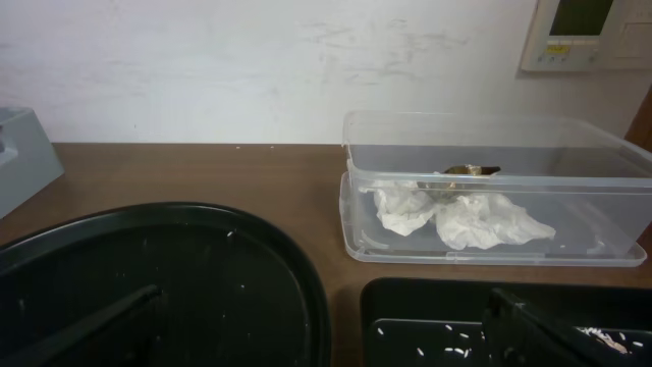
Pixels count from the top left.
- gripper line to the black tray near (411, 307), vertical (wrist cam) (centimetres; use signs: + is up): -14.2
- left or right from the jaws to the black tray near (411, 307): right
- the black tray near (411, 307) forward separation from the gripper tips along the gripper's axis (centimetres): 14.0
